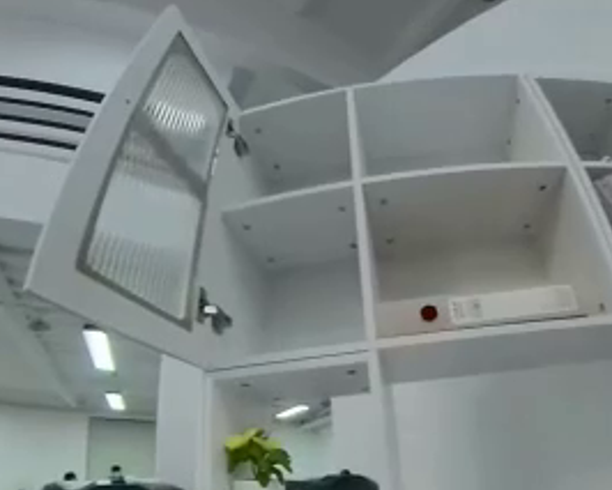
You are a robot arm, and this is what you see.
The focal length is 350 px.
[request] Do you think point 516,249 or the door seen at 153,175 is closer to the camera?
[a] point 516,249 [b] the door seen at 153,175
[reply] b
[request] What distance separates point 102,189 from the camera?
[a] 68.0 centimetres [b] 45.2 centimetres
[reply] b
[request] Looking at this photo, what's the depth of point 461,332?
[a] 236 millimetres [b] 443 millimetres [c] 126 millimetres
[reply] b
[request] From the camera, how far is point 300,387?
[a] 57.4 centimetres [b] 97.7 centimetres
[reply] a
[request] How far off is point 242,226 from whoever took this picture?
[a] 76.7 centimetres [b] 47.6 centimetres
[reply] a
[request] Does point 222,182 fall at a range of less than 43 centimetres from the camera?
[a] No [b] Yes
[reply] a
